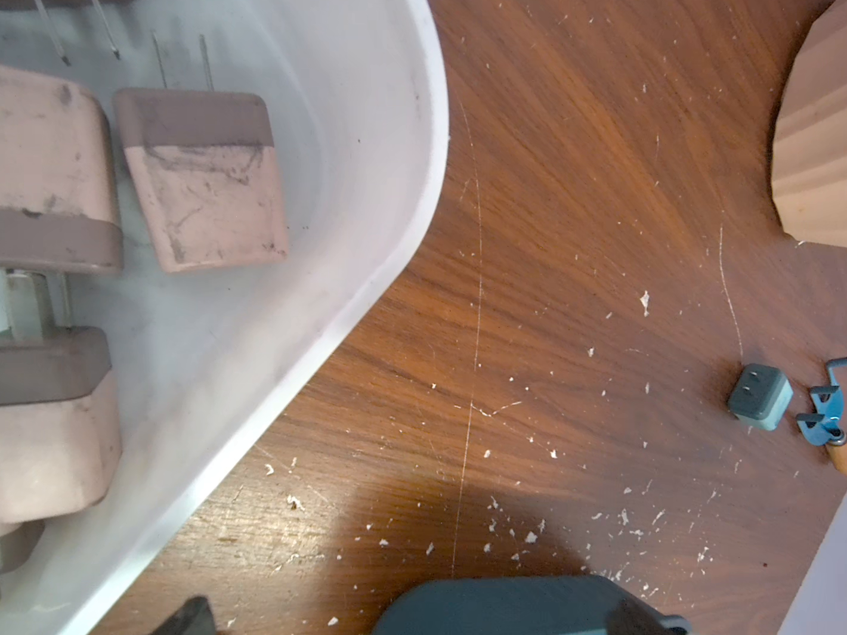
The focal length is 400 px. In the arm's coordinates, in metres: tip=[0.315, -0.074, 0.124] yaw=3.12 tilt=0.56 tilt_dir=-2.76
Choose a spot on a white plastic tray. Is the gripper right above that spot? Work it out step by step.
White plastic tray: at (220, 340)
Going straight down, the gripper lands at: (293, 435)
Offset right in the image ≈ -0.025 m
Offset up in the image ≈ 0.044 m
Image right, in the arm's axes = (cos(yaw), sin(yaw)) = (cos(3.12), sin(3.12)) = (-1.000, 0.022)
Image up, in the arm's axes = (-sin(yaw), cos(yaw)) = (-0.022, -1.000)
Move = offset right · image right + offset up · image up = -0.025 · (-1.000, 0.022) + 0.044 · (-0.022, -1.000) = (0.024, -0.045) m
Target = tip + move = (0.315, -0.074) + (0.024, -0.045) = (0.339, -0.119) m
Distance to move = √(0.024² + (-0.045)²) = 0.051 m
Lined up (within 0.02 m)? 0.051 ≥ 0.02, so no
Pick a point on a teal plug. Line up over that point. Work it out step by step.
Teal plug: at (761, 395)
Going straight down, the gripper lands at: (293, 435)
Offset right in the image ≈ 0.370 m
Offset up in the image ≈ -0.032 m, ignoring height (the point only appears above the landing spot because of the viewpoint)
Image right, in the arm's axes = (cos(yaw), sin(yaw)) = (cos(3.12), sin(3.12)) = (-1.000, 0.022)
Image up, in the arm's axes = (-sin(yaw), cos(yaw)) = (-0.022, -1.000)
Move = offset right · image right + offset up · image up = 0.370 · (-1.000, 0.022) + (-0.032) · (-0.022, -1.000) = (-0.369, 0.040) m
Target = tip + move = (0.315, -0.074) + (-0.369, 0.040) = (-0.054, -0.034) m
Distance to move = √((-0.369)² + 0.040²) = 0.371 m
Lined up before moving (within 0.02 m)? 0.371 ≥ 0.02, so no
